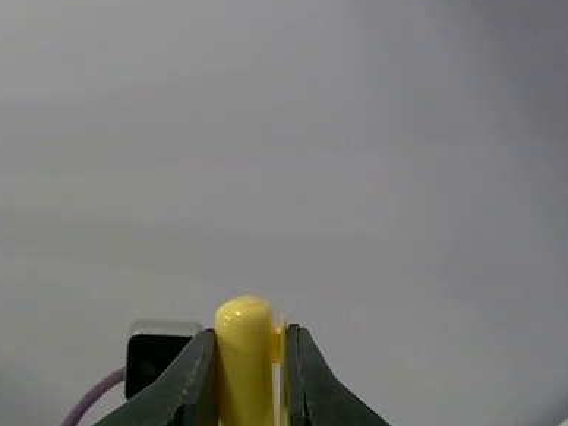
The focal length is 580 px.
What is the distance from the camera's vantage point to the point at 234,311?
134 millimetres

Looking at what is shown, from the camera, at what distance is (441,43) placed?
2.342ft

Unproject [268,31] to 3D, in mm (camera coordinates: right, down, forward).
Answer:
(-18, -211, 700)

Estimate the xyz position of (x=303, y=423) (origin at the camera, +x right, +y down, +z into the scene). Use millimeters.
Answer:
(3, 33, 87)

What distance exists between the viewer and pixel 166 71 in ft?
2.263

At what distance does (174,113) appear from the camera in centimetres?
68.9

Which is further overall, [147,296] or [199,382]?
[147,296]

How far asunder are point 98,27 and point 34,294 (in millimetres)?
321

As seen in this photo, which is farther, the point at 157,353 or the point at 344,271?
the point at 344,271

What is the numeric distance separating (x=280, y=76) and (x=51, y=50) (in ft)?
0.871

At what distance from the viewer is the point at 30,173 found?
0.677m

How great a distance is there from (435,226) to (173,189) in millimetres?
318

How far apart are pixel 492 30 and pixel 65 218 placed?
21.91 inches

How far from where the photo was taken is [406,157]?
70.9 cm

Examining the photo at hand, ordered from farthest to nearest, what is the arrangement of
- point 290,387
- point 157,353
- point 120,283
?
1. point 120,283
2. point 157,353
3. point 290,387

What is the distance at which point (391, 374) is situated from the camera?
701 millimetres

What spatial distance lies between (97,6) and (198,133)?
0.606ft

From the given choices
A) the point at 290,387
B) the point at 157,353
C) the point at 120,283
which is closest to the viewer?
the point at 290,387

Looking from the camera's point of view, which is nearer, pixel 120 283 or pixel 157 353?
pixel 157 353

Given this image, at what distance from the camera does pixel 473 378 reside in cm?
70.5

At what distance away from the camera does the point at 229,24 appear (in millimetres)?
696

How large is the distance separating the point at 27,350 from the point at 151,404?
0.655 m

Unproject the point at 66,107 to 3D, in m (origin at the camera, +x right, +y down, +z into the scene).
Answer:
(-0.253, -0.122, 0.681)
